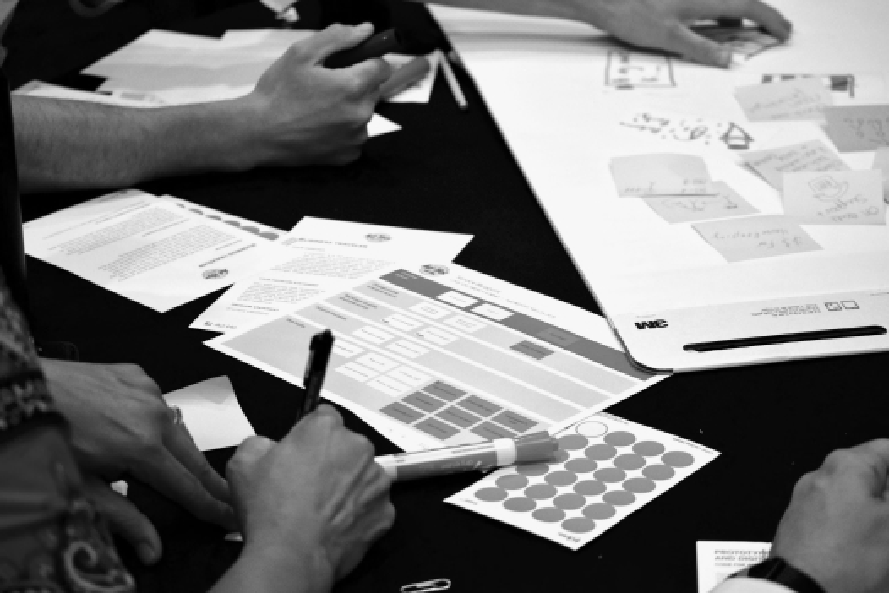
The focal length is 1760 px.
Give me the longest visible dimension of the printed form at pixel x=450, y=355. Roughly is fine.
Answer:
1 foot.
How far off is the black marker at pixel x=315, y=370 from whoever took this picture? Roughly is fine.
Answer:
4 feet.
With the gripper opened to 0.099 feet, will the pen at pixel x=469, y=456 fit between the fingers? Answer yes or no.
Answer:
Yes.
